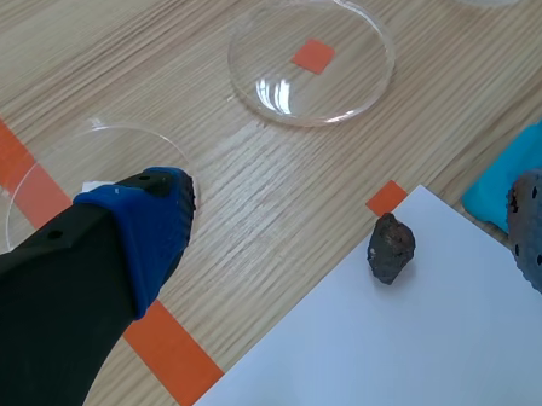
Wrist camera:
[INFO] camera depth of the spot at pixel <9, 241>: 9.0 inches.
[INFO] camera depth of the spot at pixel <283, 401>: 7.3 inches.
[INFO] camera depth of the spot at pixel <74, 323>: 3.3 inches.
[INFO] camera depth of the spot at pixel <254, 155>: 9.4 inches.
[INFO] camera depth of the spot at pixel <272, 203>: 8.9 inches.
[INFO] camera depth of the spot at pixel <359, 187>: 8.8 inches.
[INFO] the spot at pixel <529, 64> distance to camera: 9.9 inches.
